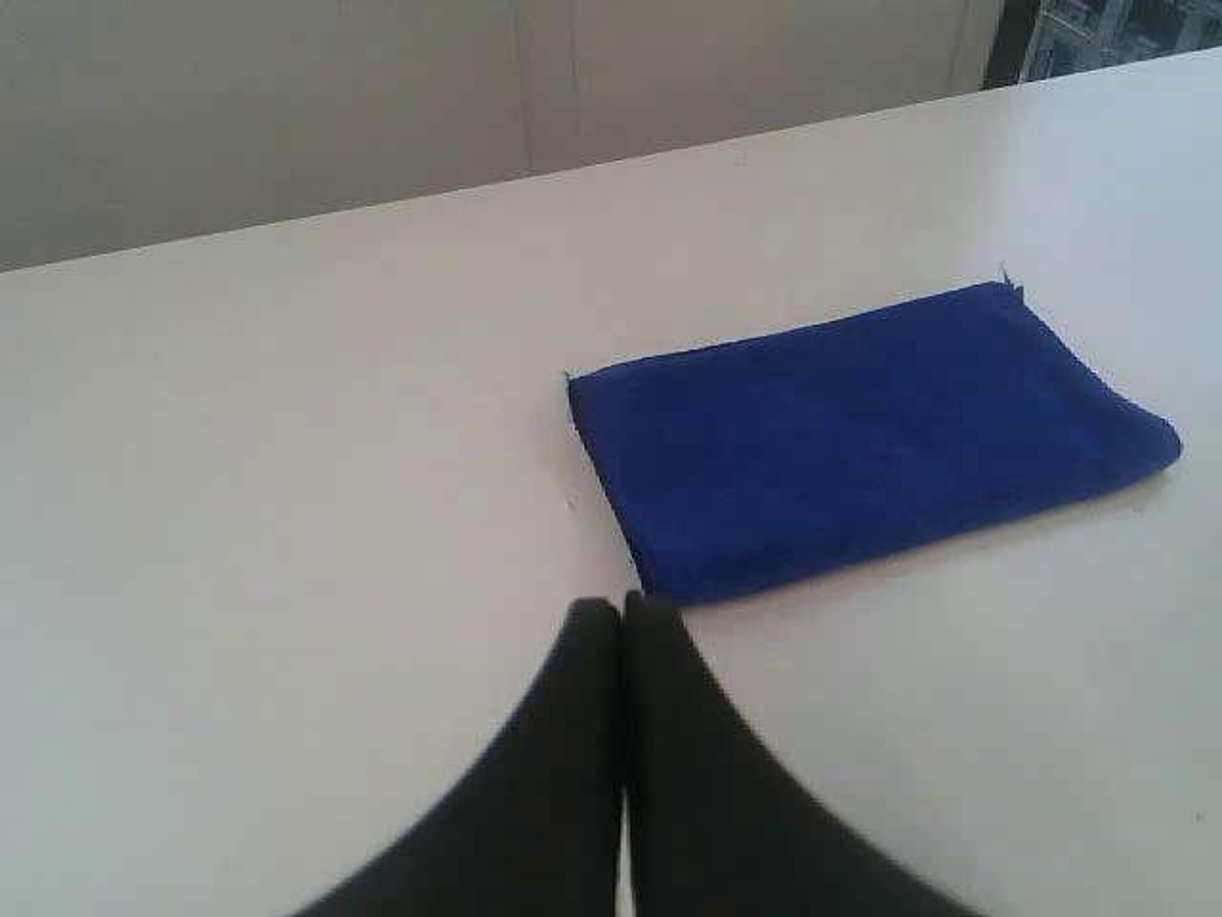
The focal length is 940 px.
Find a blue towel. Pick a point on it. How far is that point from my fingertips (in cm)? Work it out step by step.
Where the fingertips would meet: at (620, 666), depth ~ 12.0 cm
Blue towel: at (869, 432), depth ~ 50.8 cm
Forward = object depth - fingertip depth = 50.8 - 12.0 = 38.8 cm
Right of the fingertips ~ 14.0 cm
Down from the fingertips ~ -2.3 cm
Total distance = sqrt(forward**2 + right**2 + down**2) = sqrt(38.8**2 + 14.0**2 + (-2.3)**2) = 41.3 cm
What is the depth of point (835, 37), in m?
1.08
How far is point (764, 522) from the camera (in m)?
0.46
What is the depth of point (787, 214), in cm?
69.5
